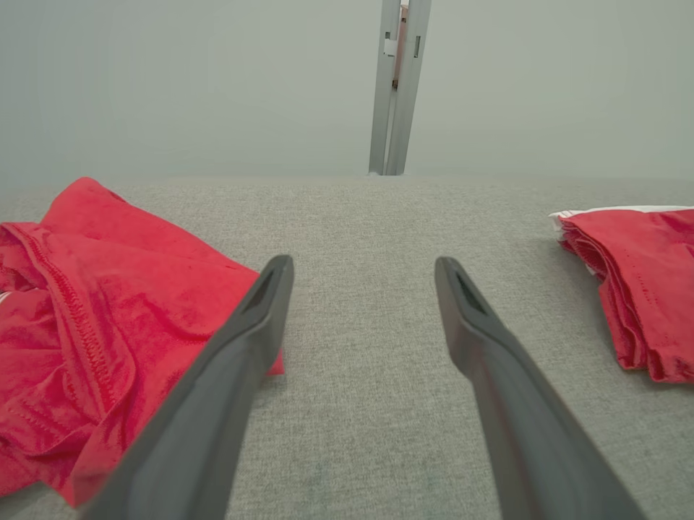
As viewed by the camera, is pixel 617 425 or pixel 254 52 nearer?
pixel 617 425

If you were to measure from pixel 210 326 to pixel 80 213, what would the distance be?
0.446 ft

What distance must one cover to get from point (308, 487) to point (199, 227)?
22.7 cm

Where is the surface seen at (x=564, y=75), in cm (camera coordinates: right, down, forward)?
(43.2, -36.6, 66.8)

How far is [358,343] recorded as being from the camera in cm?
21.5

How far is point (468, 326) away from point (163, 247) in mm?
218

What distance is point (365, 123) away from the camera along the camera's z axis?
2.250ft

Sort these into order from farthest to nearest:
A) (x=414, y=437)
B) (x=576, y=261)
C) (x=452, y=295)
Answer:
(x=576, y=261), (x=414, y=437), (x=452, y=295)

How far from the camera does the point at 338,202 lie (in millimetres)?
357

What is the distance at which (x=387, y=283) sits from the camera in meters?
0.257

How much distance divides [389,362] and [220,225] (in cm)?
19.2

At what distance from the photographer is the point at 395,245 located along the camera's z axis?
0.968ft

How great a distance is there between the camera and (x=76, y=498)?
139 mm

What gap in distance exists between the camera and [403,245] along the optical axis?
0.296 meters

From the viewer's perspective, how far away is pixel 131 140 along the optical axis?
0.651 meters

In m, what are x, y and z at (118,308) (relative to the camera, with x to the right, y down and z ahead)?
(-0.114, 0.024, 0.176)

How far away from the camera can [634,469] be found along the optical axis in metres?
0.169

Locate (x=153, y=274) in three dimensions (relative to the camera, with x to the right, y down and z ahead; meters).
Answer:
(-0.110, 0.008, 0.201)

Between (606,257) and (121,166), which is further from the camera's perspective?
(121,166)

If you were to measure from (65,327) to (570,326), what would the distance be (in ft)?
0.944

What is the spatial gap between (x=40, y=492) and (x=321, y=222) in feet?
0.801

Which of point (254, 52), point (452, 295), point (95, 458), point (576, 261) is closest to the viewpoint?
point (452, 295)
